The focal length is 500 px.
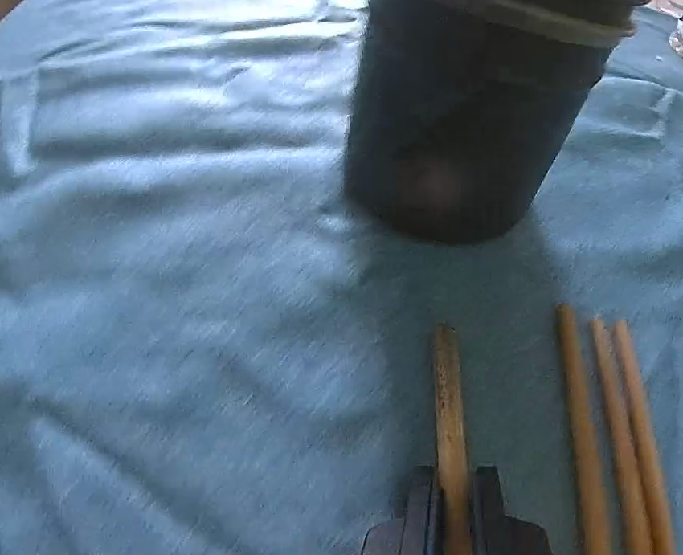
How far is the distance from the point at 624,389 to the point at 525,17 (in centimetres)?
11.9

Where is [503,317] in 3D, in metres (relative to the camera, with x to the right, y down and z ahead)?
(0.053, 0.013, 0.155)

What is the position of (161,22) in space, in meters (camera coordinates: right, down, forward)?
(-0.123, -0.164, 0.273)

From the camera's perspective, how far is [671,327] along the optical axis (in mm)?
157

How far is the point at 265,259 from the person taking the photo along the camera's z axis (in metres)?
0.164

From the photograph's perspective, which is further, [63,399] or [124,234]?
[124,234]

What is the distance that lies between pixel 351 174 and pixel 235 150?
53 millimetres

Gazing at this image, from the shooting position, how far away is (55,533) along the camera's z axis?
10.7 centimetres

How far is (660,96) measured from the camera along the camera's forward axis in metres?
0.267

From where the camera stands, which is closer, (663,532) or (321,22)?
(663,532)

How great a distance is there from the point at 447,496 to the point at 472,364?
0.143 feet

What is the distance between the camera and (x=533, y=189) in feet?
0.540

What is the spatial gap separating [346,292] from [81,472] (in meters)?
0.098

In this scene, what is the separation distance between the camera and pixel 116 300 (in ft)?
0.497

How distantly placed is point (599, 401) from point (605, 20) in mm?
115

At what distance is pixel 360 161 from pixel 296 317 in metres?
0.058

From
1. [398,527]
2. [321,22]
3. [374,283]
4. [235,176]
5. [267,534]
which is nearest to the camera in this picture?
[398,527]

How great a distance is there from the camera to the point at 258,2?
0.291 metres

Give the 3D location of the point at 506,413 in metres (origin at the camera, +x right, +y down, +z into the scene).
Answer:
(0.048, 0.039, 0.135)

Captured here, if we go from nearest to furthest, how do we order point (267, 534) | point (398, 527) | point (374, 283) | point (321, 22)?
1. point (398, 527)
2. point (267, 534)
3. point (374, 283)
4. point (321, 22)

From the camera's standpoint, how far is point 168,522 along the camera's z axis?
11.3 centimetres

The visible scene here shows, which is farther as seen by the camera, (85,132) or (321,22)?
(321,22)

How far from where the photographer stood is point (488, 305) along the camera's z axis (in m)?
0.157
